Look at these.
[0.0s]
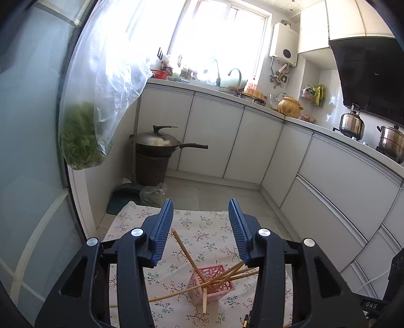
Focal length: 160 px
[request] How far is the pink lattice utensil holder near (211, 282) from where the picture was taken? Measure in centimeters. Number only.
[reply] 26
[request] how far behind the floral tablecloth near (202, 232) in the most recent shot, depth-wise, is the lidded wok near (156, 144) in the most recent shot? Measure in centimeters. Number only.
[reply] 37
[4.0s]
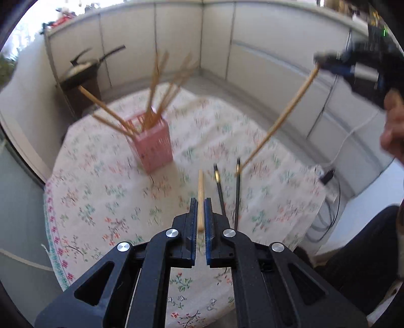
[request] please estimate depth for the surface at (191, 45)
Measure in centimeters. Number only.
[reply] 105
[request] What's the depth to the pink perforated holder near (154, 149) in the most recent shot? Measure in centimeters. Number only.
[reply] 27
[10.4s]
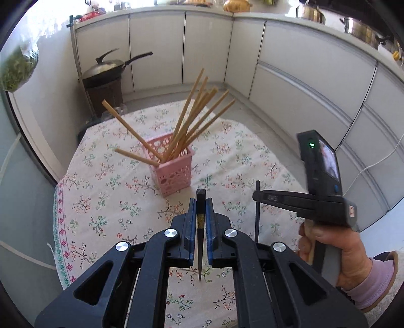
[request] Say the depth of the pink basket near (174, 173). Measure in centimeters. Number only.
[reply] 28
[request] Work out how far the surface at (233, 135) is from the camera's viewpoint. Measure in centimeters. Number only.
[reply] 47
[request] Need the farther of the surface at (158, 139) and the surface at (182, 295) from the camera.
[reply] surface at (158, 139)
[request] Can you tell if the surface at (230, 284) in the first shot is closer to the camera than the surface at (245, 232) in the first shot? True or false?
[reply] False.
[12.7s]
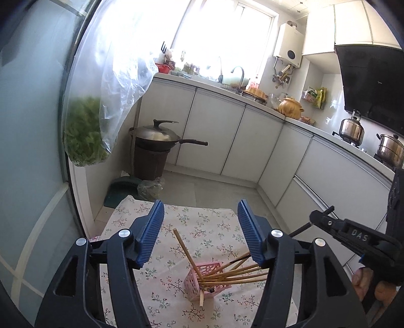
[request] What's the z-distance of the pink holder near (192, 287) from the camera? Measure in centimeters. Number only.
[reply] 27
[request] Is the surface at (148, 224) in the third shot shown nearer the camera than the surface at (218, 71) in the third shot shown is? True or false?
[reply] True.
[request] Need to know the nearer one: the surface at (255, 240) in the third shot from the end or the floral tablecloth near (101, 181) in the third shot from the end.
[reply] surface at (255, 240) in the third shot from the end
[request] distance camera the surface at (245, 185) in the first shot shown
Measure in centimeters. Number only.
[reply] 145
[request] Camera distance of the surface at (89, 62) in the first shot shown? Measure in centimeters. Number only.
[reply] 14
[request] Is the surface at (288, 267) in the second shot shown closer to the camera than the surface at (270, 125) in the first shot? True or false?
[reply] True.
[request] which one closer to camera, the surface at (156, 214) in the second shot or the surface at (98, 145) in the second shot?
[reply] surface at (156, 214) in the second shot
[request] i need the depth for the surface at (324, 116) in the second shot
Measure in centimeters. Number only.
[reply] 54
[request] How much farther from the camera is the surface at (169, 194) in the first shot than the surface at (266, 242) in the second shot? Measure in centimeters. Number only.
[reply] 89
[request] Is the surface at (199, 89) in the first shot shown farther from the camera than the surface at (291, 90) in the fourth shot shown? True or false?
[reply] False.
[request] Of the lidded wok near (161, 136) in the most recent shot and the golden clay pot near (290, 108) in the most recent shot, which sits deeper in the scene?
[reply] golden clay pot
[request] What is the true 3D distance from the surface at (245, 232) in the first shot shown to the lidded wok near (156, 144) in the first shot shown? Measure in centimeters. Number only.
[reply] 86
